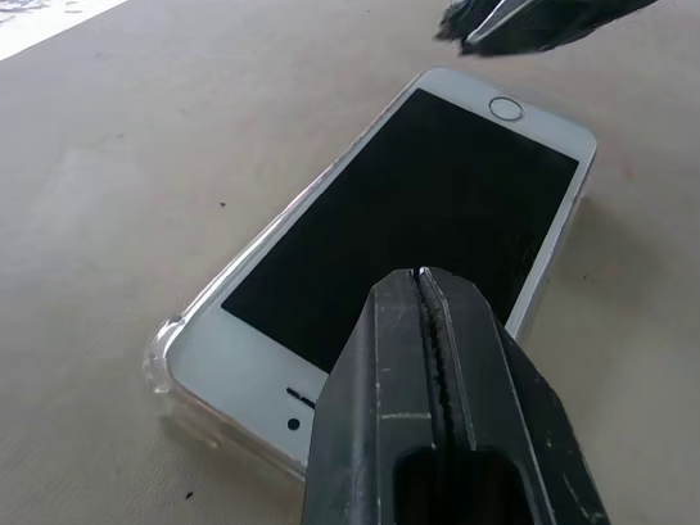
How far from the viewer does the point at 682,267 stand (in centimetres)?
13.7

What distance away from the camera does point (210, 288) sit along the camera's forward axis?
104mm

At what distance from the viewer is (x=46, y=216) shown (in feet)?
0.405

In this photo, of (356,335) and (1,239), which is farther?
(1,239)

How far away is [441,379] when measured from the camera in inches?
2.53

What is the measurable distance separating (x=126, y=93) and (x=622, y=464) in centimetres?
16.3

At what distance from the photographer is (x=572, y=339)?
117mm

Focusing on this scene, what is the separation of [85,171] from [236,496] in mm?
92

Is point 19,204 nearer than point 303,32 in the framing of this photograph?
Yes

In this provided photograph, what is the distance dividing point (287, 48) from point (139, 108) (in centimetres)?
5.9

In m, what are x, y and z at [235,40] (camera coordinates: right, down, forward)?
(-0.040, -0.079, 0.178)

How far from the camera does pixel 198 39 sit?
0.176m

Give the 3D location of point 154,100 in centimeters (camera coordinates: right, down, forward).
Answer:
(-5.8, -4.9, 15.3)

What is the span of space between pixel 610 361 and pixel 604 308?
0.049 ft

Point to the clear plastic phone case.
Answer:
[162,360]

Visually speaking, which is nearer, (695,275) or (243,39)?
(695,275)

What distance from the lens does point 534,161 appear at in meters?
0.142

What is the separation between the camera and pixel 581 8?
116 mm
